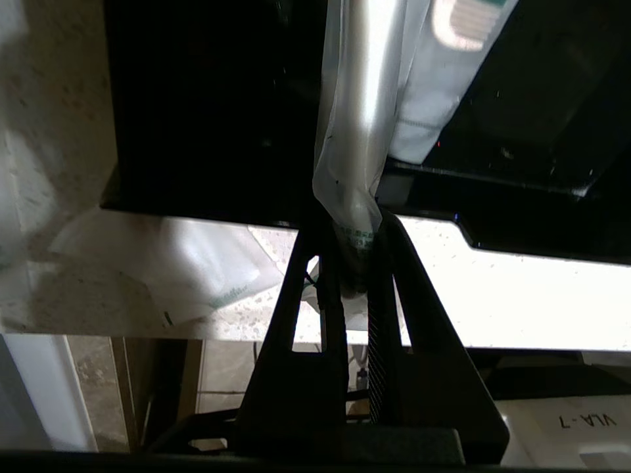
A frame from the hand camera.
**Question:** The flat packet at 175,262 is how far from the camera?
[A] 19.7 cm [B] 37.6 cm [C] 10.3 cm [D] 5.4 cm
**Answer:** [A]

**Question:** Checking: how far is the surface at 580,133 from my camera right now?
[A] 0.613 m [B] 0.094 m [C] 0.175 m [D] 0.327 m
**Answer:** [C]

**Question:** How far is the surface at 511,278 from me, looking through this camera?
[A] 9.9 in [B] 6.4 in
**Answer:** [A]

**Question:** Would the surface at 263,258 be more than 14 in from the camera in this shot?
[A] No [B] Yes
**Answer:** [A]

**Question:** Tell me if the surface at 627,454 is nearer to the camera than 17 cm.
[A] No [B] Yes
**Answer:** [A]

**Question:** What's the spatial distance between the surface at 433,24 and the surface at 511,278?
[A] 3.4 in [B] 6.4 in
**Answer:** [B]

